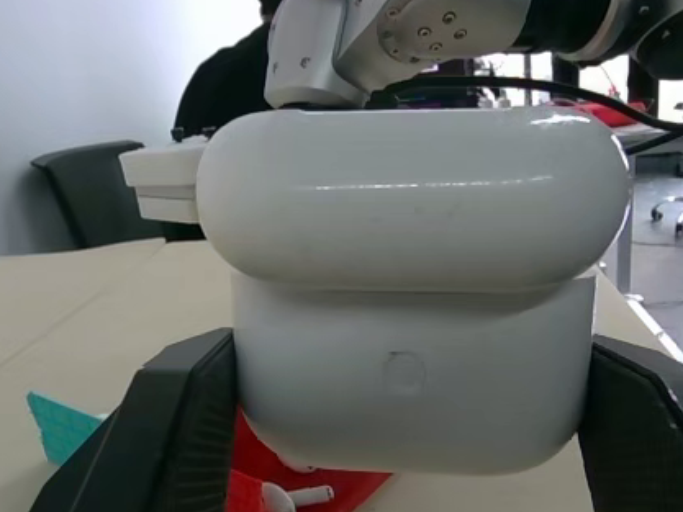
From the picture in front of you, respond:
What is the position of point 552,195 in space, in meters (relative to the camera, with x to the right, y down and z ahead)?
(0.024, -0.007, 0.075)

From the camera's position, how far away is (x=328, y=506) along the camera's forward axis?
255 mm

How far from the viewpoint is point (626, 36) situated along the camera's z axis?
0.31 metres

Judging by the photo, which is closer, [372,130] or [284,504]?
[372,130]

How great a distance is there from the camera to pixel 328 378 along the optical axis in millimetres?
87

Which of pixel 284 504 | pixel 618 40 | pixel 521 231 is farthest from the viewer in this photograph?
pixel 618 40

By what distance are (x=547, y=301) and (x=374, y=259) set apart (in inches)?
0.92

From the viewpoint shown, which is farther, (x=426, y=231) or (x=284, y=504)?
(x=284, y=504)

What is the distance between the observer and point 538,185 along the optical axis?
7.5 centimetres

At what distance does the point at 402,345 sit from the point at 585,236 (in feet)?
0.09

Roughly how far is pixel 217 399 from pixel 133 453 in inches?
0.78

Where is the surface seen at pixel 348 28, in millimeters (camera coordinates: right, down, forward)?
(3, -102, 299)

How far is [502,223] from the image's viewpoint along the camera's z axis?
0.07 meters

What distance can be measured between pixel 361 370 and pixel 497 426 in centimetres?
2.0

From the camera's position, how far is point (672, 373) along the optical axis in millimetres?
76

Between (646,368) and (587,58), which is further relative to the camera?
(587,58)

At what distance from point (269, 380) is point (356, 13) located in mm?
241

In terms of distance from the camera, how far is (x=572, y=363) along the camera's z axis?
0.09 m

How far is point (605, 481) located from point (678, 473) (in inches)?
0.84

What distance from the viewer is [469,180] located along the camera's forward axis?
0.251 feet

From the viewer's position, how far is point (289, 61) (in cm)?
31.6

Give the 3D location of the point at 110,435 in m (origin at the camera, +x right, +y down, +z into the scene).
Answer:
(-0.025, 0.019, 0.068)

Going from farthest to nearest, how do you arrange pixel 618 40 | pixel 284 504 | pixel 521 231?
pixel 618 40, pixel 284 504, pixel 521 231
